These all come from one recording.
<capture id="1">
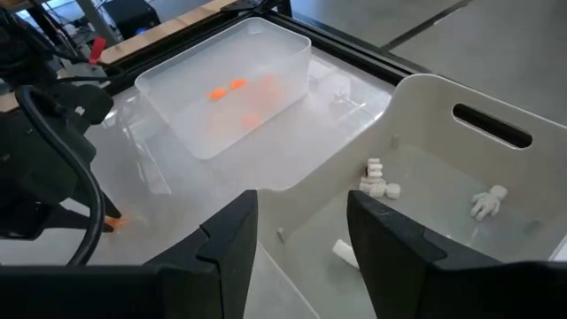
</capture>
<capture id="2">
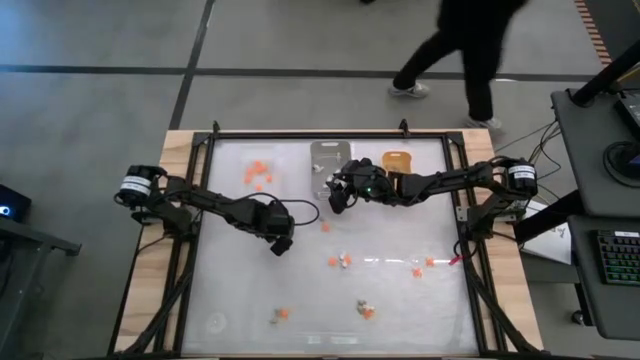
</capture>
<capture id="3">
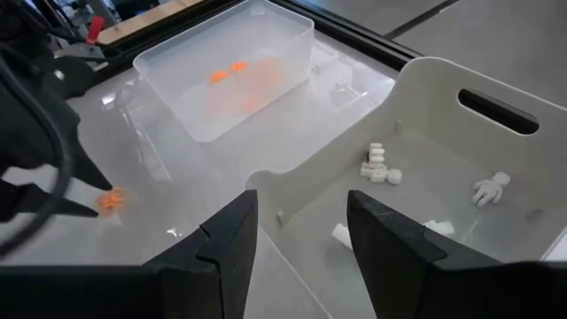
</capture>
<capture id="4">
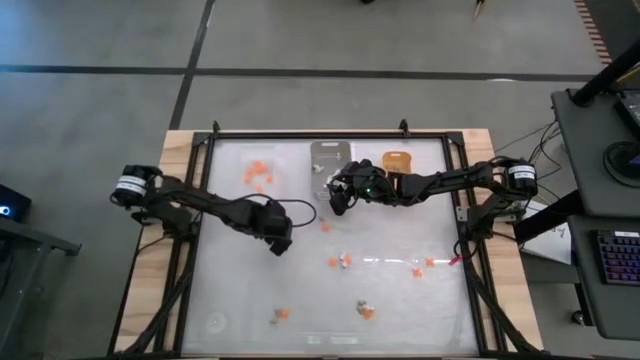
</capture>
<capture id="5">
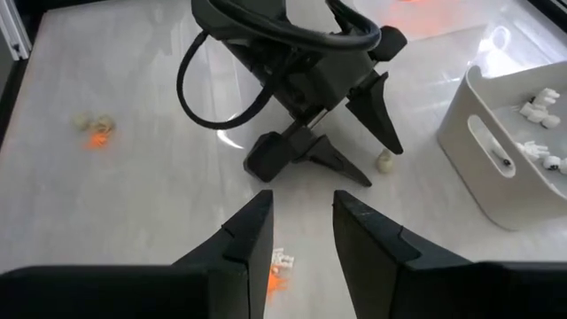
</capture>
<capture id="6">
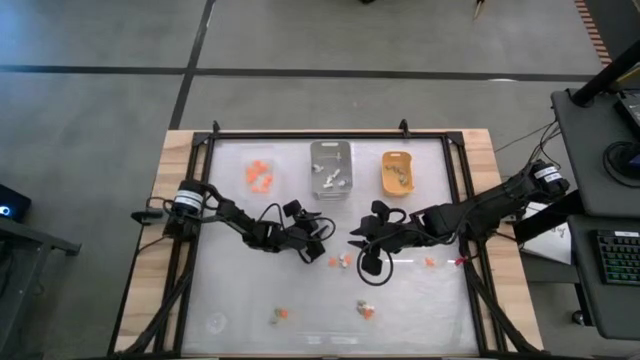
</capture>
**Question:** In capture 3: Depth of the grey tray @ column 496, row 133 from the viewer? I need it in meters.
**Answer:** 0.219 m

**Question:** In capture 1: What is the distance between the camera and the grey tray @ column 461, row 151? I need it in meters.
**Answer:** 0.247 m

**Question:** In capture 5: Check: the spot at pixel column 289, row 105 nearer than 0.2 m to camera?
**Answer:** nope

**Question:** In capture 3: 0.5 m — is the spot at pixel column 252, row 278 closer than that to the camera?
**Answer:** yep

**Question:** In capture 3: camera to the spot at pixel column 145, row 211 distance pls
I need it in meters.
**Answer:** 0.280 m

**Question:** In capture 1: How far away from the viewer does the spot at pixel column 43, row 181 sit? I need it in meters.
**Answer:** 0.176 m

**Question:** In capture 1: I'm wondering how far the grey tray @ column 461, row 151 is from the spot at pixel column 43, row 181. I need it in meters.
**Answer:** 0.310 m

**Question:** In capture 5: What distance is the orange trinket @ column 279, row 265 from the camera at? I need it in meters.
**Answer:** 0.245 m

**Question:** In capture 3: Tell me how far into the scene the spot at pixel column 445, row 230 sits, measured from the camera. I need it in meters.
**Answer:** 0.207 m

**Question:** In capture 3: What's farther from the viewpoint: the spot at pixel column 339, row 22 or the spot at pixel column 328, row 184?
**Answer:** the spot at pixel column 339, row 22

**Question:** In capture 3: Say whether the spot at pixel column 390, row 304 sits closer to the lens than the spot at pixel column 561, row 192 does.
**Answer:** yep

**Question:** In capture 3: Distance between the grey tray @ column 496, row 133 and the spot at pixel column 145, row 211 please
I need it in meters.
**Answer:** 0.311 m

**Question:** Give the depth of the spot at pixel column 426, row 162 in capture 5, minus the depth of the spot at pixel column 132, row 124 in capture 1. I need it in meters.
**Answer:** -0.103 m

